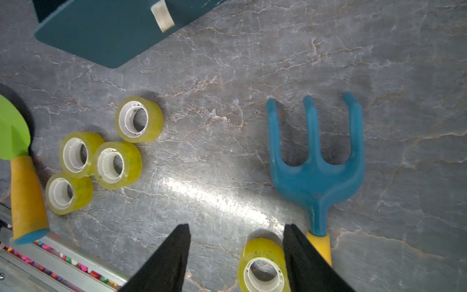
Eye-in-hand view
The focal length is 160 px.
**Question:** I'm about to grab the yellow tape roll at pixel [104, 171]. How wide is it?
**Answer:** 2.0 in

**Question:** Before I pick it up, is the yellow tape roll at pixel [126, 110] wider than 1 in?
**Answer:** yep

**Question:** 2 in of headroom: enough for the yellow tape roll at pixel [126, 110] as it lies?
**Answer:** yep

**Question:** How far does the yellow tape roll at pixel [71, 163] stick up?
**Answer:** 0.7 in

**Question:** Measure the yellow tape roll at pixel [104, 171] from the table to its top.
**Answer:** 0.7 in

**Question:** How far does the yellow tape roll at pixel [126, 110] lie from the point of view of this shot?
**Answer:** 6.8 in

